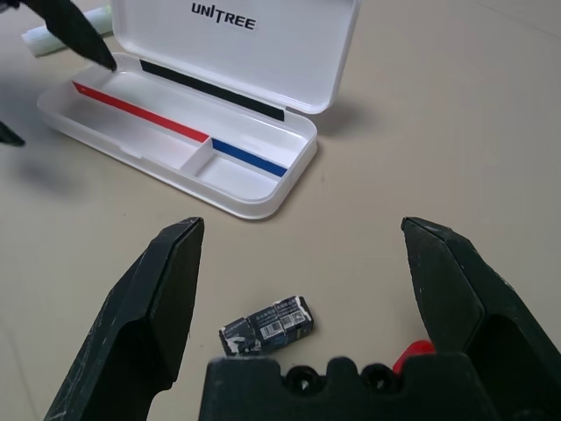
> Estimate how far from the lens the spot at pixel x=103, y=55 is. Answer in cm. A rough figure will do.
21
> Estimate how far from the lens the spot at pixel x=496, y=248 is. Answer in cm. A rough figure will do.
20
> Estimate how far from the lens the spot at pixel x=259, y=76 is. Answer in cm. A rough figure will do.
24
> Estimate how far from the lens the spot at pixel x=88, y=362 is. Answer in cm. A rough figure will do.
6
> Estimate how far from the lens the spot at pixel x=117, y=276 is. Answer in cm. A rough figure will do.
18
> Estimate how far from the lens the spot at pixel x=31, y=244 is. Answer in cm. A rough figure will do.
19
